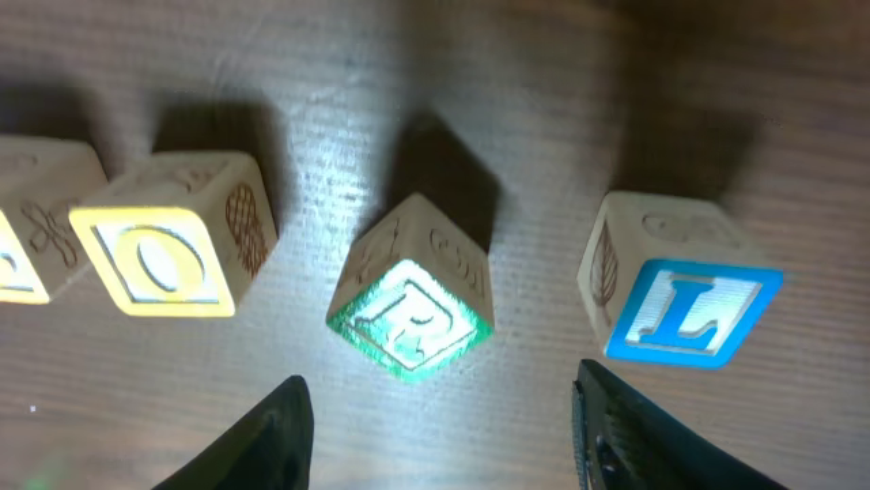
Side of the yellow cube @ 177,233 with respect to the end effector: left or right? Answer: left
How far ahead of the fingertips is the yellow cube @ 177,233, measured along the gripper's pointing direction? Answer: 1.3 cm
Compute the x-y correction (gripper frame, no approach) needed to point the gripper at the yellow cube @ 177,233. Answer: left by 5.4 cm, then up by 3.4 cm
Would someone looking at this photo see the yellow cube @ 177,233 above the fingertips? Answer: yes
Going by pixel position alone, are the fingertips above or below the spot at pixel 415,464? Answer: above
